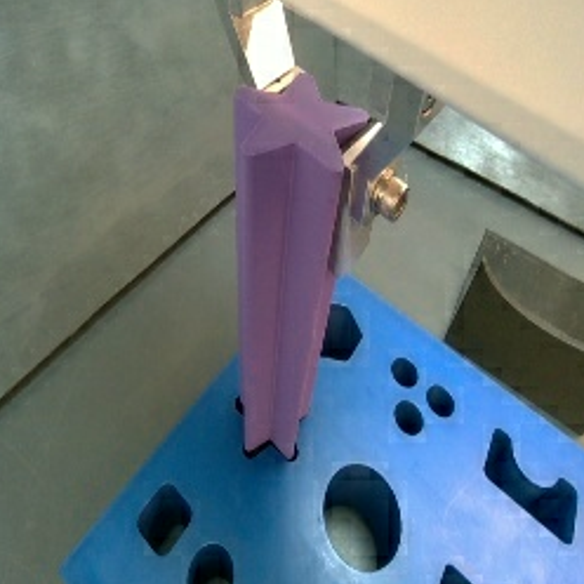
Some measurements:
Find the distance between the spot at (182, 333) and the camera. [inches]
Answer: 12.3 inches
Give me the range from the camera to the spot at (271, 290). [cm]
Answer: 13.3 centimetres
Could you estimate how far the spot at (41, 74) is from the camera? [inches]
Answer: 11.2 inches
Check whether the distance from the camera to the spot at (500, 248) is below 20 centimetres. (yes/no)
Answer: no
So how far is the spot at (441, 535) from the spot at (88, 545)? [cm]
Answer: 18.3 centimetres
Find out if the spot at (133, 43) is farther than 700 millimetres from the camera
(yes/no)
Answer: no
